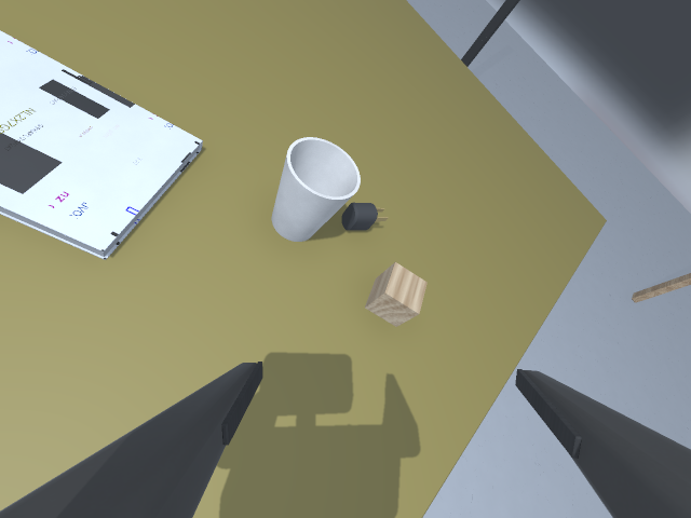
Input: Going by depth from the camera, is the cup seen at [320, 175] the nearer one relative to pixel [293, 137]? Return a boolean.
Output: True
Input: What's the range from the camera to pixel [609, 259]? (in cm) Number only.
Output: 217.1
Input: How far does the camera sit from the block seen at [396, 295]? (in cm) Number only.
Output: 32.8
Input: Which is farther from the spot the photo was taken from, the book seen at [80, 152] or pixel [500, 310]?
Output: pixel [500, 310]
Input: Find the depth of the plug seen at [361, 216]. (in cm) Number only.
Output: 36.9
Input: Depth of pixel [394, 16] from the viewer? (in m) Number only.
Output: 0.756
